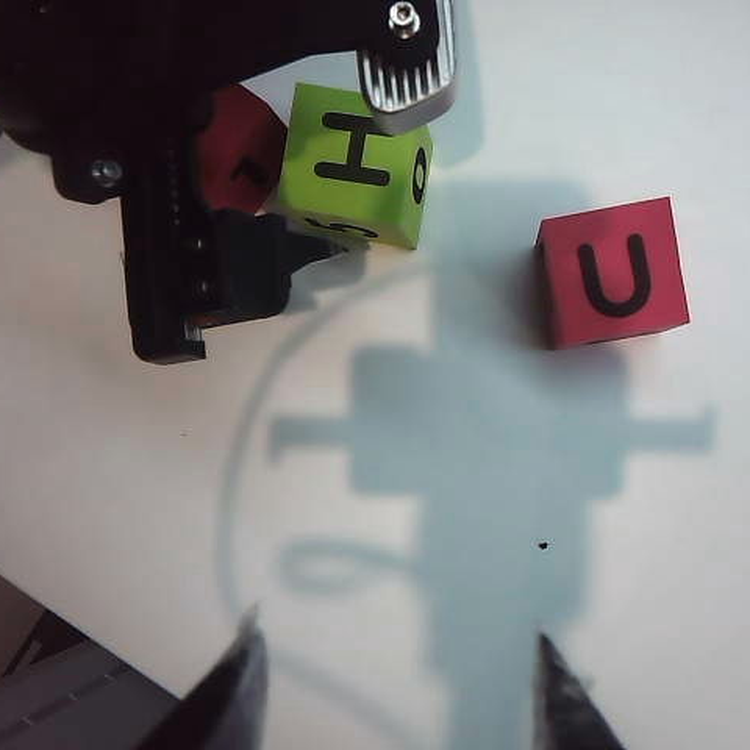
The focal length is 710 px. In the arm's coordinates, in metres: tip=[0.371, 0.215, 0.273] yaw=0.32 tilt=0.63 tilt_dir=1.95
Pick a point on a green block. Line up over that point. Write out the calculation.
Green block: at (352, 178)
Spot straight below the gripper: (471, 490)
Gap right in the picture ~ -0.047 m
Gap up in the picture ~ 0.128 m
Picture right, in the arm's axes = (cos(yaw), sin(yaw)) = (cos(0.32), sin(0.32)) = (0.949, 0.315)
Picture up, in the arm's axes = (-sin(yaw), cos(yaw)) = (-0.315, 0.949)
Move = gap right * picture right + gap up * picture up = -0.047 * (0.949, 0.315) + 0.128 * (-0.315, 0.949) = (-0.085, 0.107) m
Target = tip + move = (0.371, 0.215) + (-0.085, 0.107) = (0.286, 0.322) m
Distance to move = sqrt((-0.085)**2 + 0.107**2) = 0.137 m
Lined up before the move (within 0.02 m)? 0.137 >= 0.02, so no
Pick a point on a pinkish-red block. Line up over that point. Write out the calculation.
Pinkish-red block: at (608, 264)
Spot straight below the gripper: (471, 490)
Gap right in the picture ~ 0.055 m
Gap up in the picture ~ 0.093 m
Picture right, in the arm's axes = (cos(yaw), sin(yaw)) = (cos(0.32), sin(0.32)) = (0.949, 0.315)
Picture up, in the arm's axes = (-sin(yaw), cos(yaw)) = (-0.315, 0.949)
Move = gap right * picture right + gap up * picture up = 0.055 * (0.949, 0.315) + 0.093 * (-0.315, 0.949) = (0.023, 0.106) m
Target = tip + move = (0.371, 0.215) + (0.023, 0.106) = (0.394, 0.321) m
Distance to move = sqrt(0.023**2 + 0.106**2) = 0.108 m
Lined up before the move (within 0.02 m)? 0.108 >= 0.02, so no
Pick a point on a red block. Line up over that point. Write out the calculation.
Red block: at (241, 147)
Spot straight below the gripper: (471, 490)
Gap right in the picture ~ -0.094 m
Gap up in the picture ~ 0.141 m
Picture right, in the arm's axes = (cos(yaw), sin(yaw)) = (cos(0.32), sin(0.32)) = (0.949, 0.315)
Picture up, in the arm's axes = (-sin(yaw), cos(yaw)) = (-0.315, 0.949)
Move = gap right * picture right + gap up * picture up = -0.094 * (0.949, 0.315) + 0.141 * (-0.315, 0.949) = (-0.134, 0.104) m
Target = tip + move = (0.371, 0.215) + (-0.134, 0.104) = (0.237, 0.319) m
Distance to move = sqrt((-0.134)**2 + 0.104**2) = 0.170 m
Lined up before the move (within 0.02 m)? 0.170 >= 0.02, so no
